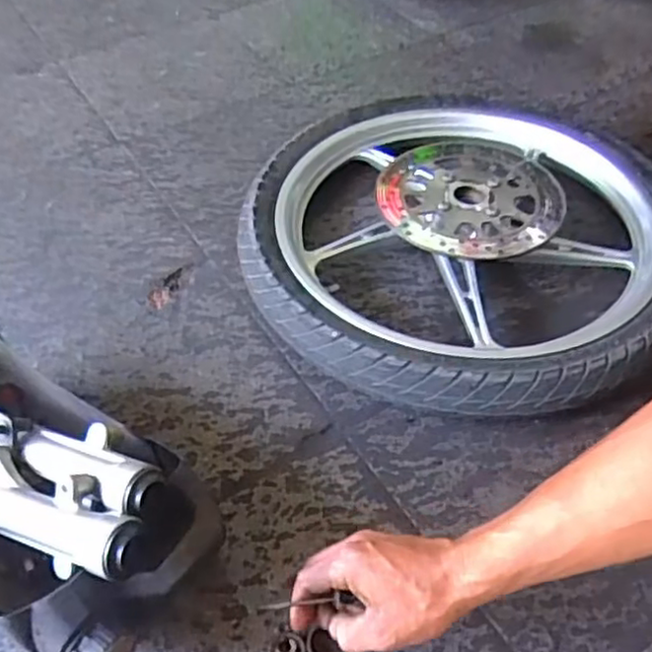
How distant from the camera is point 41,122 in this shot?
1.027 metres

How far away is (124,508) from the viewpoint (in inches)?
19.40

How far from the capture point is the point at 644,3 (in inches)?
49.14

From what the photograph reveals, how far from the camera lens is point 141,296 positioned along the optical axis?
2.598 feet

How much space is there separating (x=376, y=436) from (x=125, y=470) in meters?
0.253

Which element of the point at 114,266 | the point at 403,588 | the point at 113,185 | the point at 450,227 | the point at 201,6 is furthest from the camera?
the point at 201,6

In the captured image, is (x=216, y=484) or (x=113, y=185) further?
(x=113, y=185)

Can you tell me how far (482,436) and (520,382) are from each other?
0.074m

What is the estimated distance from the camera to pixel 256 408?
683mm

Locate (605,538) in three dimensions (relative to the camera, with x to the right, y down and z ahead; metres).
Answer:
(0.174, 0.133, 0.419)

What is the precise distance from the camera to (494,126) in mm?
909

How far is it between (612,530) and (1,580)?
481mm

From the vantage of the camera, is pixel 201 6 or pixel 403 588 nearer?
pixel 403 588

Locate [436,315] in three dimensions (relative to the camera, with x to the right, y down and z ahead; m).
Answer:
(0.126, -0.012, 0.766)

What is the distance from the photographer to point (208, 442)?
2.166 ft

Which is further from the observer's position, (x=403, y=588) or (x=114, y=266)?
(x=114, y=266)

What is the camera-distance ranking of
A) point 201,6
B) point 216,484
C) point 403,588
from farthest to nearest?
point 201,6 → point 216,484 → point 403,588

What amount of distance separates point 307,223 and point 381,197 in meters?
0.126

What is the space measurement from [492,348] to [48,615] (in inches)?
17.57

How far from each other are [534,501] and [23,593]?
1.370 feet

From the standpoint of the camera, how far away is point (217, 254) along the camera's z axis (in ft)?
2.753

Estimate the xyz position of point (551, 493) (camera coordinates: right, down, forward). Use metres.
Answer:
(0.148, 0.110, 0.440)

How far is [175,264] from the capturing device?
82.7 centimetres
